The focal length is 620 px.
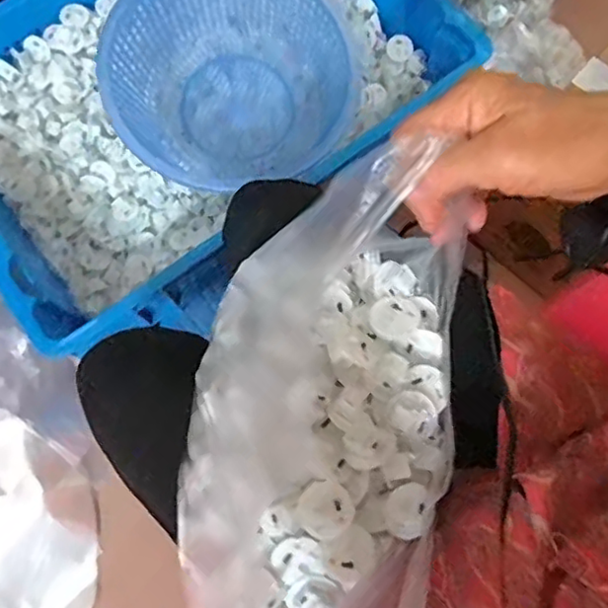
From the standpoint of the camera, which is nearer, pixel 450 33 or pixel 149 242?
pixel 450 33

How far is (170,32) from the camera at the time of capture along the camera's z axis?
746 millimetres

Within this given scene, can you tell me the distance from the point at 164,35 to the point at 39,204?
0.253 m

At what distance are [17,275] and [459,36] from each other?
0.539 metres

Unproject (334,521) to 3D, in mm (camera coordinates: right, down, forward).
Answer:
(18, 128, 365)

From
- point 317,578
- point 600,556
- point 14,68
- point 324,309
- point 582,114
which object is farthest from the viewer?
point 14,68

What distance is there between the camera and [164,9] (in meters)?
0.724

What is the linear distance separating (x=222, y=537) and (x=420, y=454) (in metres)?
0.133

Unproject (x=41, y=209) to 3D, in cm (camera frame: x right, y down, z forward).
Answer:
(-31.5, -11.4, 75.8)

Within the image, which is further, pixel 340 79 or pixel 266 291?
pixel 340 79

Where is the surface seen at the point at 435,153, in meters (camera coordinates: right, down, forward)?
(0.061, -0.070, 0.283)

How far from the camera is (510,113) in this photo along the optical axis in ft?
0.875

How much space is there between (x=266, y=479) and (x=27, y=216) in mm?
525

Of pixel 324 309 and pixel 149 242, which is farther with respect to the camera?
pixel 149 242

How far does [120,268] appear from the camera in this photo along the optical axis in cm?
75.1

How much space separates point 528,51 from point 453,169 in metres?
0.716

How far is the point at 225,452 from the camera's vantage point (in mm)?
381

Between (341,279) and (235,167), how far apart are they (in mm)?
383

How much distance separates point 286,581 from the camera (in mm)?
368

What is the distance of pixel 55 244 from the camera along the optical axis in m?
0.756

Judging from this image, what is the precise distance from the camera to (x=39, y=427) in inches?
31.61

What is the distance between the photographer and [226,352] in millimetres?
420

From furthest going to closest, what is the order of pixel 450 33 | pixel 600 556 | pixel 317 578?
pixel 450 33 > pixel 317 578 > pixel 600 556
